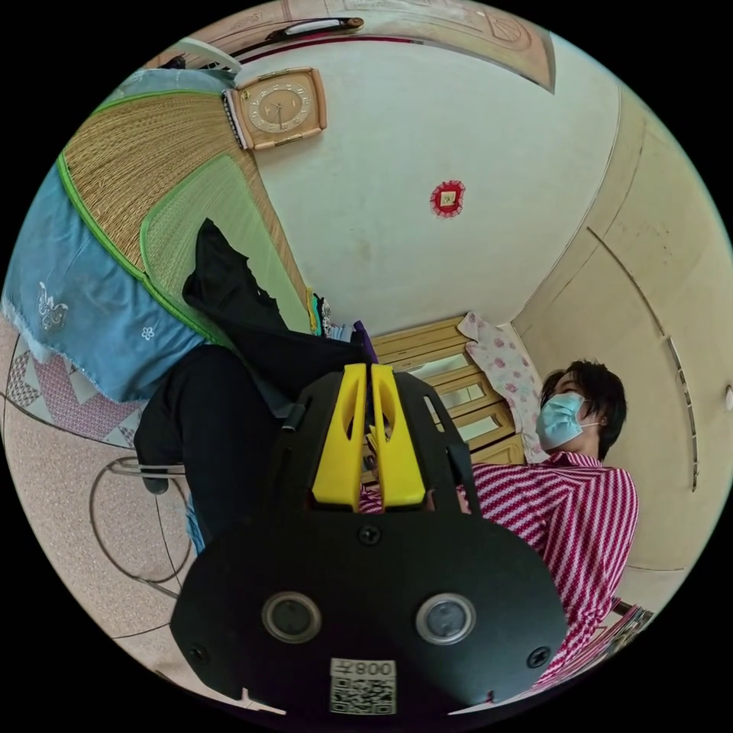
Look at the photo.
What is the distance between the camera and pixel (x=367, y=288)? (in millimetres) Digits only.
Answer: 1779
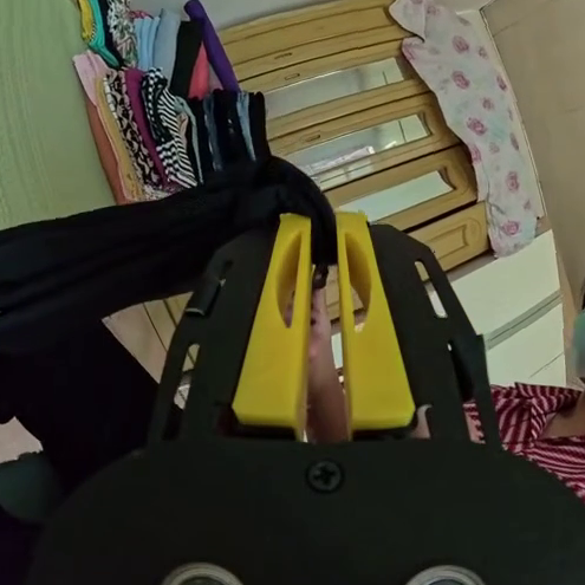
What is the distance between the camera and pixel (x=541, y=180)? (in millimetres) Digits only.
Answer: 2294
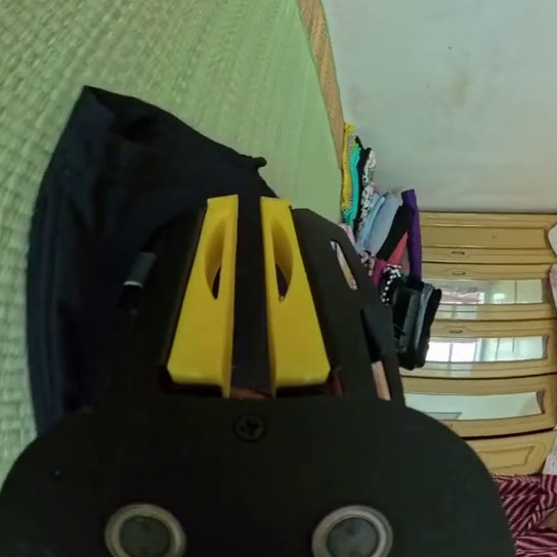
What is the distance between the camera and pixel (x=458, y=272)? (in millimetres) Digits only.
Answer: 1771
